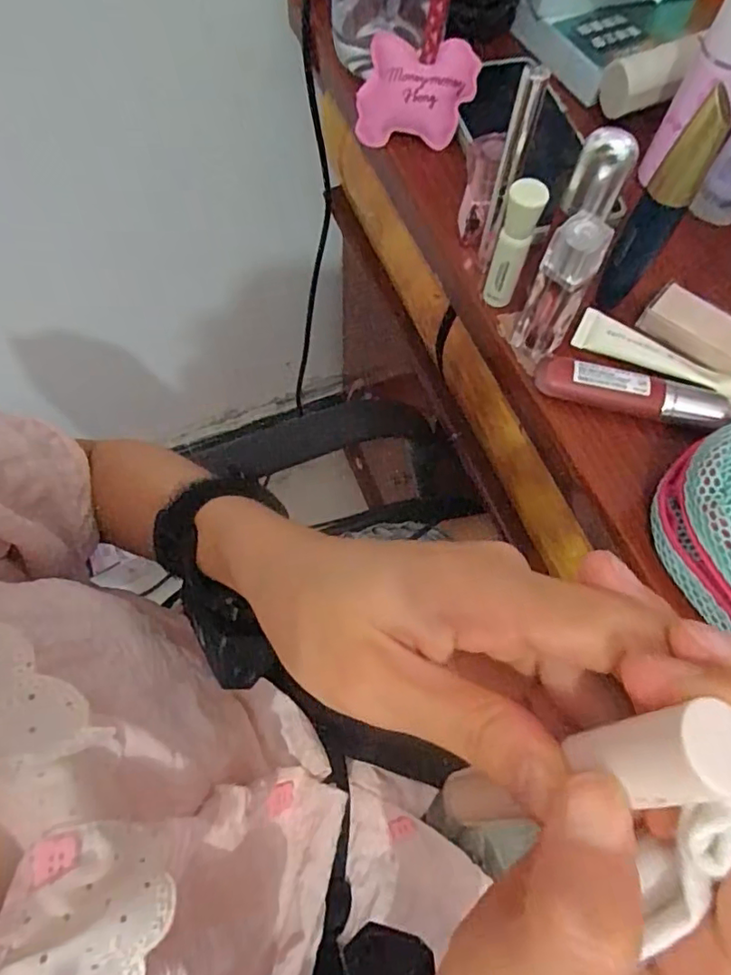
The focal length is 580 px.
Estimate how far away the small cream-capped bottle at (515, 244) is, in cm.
30.9
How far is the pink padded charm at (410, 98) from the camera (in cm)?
38.9
